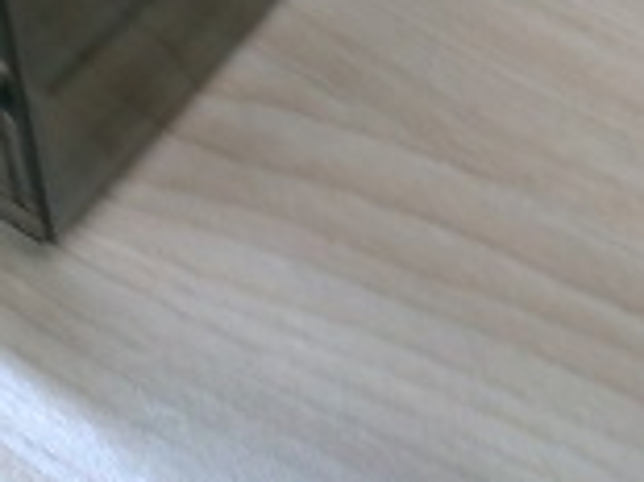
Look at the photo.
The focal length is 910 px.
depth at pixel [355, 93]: 17.3 centimeters.
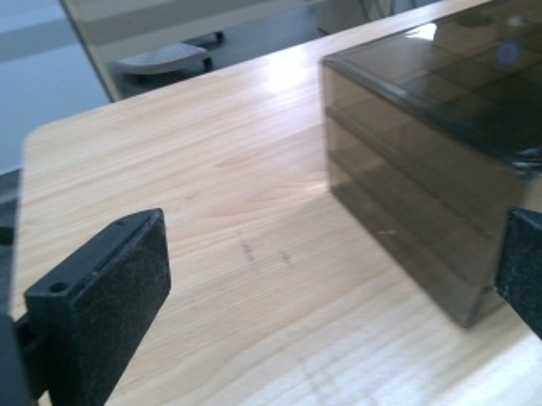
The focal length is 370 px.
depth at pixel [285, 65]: 44.0 centimeters.
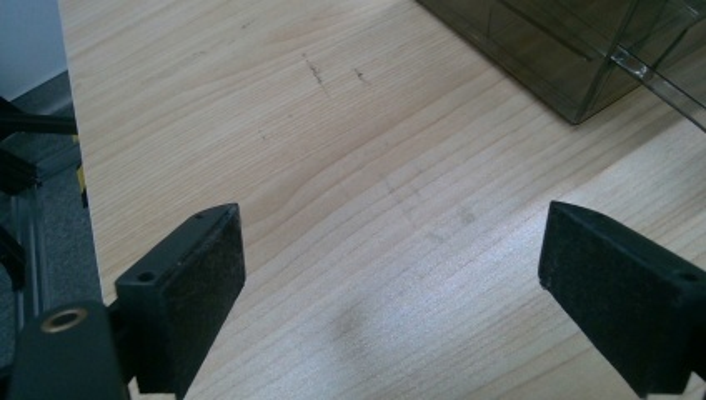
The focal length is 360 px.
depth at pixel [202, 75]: 22.9 centimeters.
